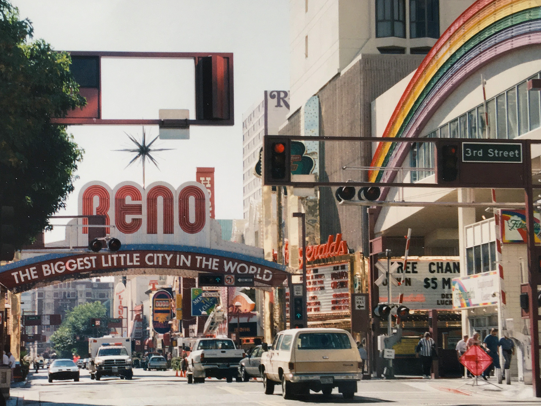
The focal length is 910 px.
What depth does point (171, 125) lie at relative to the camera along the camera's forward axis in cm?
1647

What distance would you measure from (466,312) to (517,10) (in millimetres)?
12770

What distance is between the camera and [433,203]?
25.8m

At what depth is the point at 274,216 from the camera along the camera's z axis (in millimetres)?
60500

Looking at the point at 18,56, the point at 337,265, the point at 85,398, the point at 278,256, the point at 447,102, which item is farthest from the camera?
the point at 278,256

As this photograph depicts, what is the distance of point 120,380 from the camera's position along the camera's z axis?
4636 cm

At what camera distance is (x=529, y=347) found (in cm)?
2808

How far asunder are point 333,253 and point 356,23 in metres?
14.7

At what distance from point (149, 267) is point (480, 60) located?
949 inches

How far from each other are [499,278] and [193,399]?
470 inches

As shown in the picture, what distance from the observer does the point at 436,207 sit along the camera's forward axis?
41.5 m

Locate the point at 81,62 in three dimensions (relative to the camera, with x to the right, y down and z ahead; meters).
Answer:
(-3.63, -2.70, 17.48)

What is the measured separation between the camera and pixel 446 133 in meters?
41.1

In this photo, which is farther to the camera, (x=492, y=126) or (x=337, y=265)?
(x=337, y=265)

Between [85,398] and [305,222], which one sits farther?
[305,222]

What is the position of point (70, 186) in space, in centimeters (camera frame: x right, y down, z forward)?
(-607, -50, 2756)

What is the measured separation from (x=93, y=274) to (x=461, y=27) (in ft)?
86.1

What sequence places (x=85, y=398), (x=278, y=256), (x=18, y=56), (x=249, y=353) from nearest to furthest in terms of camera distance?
(x=18, y=56), (x=85, y=398), (x=249, y=353), (x=278, y=256)

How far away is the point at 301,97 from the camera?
208 feet

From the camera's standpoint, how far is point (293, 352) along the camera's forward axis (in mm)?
23139

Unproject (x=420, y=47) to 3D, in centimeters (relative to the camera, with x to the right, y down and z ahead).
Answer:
(906, -938, 5467)

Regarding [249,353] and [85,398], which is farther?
[249,353]

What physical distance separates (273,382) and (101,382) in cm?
1983
